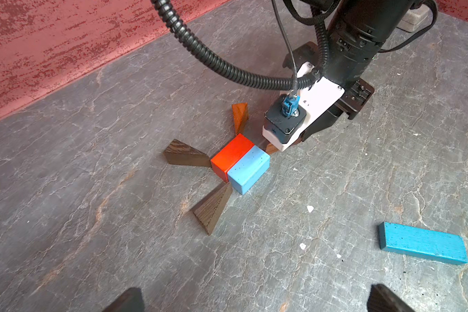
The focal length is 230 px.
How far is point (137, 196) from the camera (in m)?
0.320
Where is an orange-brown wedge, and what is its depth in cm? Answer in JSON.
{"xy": [239, 115], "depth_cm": 35.4}
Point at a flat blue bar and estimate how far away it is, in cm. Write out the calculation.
Pixel: (423, 243)
Opposite edges: (420, 257), (426, 229)
Apparent size = sqrt((426 - 420)^2 + (257 - 229)^2) = 29 px
Actual size ≈ 3.3 cm
Distance = focal length * actual size / apparent size = 230 * 3.3 / 29 = 26.2 cm
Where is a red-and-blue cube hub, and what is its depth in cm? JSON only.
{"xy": [238, 163], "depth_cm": 31.1}
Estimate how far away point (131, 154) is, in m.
0.355
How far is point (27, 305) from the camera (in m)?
0.254
